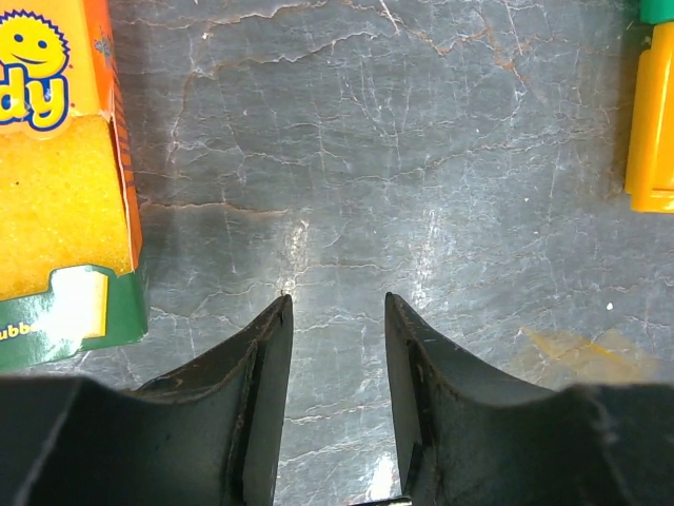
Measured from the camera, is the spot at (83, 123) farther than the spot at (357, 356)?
no
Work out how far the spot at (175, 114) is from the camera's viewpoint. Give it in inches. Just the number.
7.4
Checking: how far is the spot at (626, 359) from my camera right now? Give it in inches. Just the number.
14.1
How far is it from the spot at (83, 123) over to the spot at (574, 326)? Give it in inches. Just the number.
13.5
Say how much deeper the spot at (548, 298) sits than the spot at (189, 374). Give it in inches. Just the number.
8.9
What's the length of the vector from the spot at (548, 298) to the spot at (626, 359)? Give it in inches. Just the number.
4.9
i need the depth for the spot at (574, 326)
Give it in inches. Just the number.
12.7
